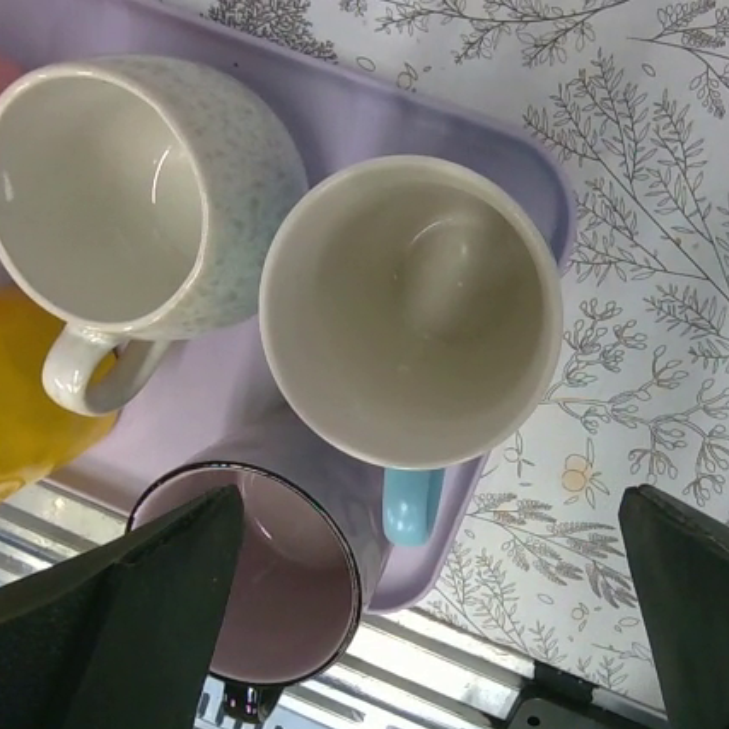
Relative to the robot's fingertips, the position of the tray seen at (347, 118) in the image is higher.
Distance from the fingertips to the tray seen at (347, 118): 17.9 centimeters.
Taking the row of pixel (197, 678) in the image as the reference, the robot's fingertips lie above it.
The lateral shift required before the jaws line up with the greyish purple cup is 5.2 centimeters left.
